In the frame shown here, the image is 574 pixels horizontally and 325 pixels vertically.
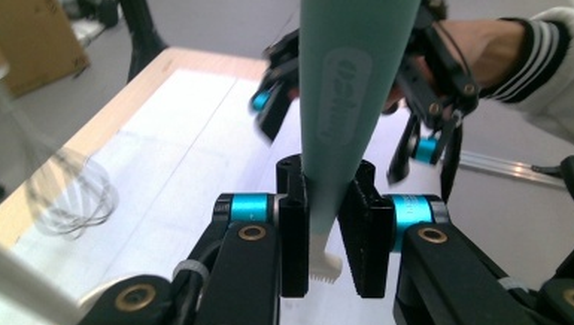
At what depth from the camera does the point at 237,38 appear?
1.985m

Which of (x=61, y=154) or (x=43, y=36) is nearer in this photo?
(x=61, y=154)

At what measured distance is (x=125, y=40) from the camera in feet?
6.475

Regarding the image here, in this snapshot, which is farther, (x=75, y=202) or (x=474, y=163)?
(x=474, y=163)

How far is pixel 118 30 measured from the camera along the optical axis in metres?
2.064

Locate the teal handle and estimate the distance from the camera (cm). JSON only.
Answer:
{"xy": [348, 85], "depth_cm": 6.1}

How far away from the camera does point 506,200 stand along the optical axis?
118.4cm

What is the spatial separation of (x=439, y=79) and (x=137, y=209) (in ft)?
1.254

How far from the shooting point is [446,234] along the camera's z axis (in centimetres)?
7.2

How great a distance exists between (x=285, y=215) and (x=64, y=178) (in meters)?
0.503

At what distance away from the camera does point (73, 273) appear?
368 mm

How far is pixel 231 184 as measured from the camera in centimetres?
45.3

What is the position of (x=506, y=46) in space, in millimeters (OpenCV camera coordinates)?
(183, -97, 267)

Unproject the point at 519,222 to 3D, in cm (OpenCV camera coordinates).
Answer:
(82.1, 21.3, 112.0)

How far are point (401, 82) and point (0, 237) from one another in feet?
1.625

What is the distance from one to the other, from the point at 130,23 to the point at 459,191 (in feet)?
4.692

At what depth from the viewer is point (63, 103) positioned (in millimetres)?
1574

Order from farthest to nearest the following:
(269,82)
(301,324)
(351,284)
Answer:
1. (351,284)
2. (301,324)
3. (269,82)
